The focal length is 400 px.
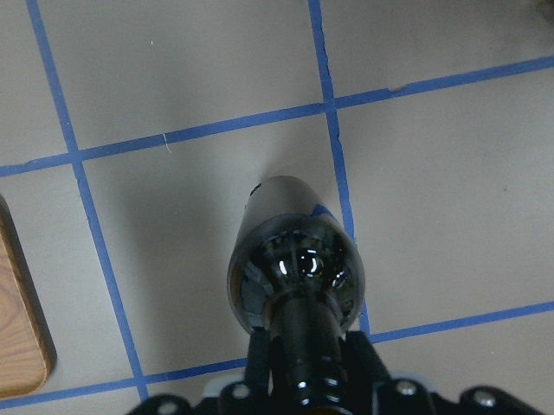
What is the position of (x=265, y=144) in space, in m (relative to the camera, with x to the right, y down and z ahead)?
(-0.016, -0.056, 0.371)

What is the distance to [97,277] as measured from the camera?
0.397 meters

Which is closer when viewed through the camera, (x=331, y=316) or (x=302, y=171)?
(x=331, y=316)

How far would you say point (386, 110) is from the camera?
366 millimetres

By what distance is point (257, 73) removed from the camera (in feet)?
1.177

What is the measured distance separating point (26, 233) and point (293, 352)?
35.7 centimetres

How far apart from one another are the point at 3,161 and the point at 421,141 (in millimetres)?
392

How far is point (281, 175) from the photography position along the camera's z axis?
0.373 meters

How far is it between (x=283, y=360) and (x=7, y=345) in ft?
1.337

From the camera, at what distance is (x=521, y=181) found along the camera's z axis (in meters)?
0.380

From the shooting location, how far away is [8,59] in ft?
1.164

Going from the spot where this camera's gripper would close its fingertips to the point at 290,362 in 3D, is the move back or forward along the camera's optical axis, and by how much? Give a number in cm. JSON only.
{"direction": "back", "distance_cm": 3.1}

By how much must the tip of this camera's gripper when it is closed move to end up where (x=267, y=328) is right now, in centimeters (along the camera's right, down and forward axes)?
(-1.7, -0.5, 1.9)

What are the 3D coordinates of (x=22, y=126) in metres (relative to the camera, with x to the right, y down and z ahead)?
(-0.240, -0.072, 0.367)

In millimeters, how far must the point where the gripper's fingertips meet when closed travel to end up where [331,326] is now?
16

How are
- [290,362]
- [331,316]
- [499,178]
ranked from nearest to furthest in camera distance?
[290,362] < [331,316] < [499,178]

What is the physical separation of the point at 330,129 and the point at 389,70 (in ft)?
0.240

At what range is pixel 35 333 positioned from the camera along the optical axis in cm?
40.6

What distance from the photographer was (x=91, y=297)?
40.1cm

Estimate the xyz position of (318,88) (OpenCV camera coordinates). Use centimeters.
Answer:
(3.2, -10.5, 36.2)

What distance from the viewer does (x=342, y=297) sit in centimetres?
19.2

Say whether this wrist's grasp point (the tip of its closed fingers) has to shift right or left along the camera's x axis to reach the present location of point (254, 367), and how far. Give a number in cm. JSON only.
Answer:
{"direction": "left", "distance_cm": 2.0}

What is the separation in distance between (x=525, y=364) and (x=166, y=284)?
0.382m

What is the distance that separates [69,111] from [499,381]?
509 mm

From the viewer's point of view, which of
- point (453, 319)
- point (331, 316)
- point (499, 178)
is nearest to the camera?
point (331, 316)
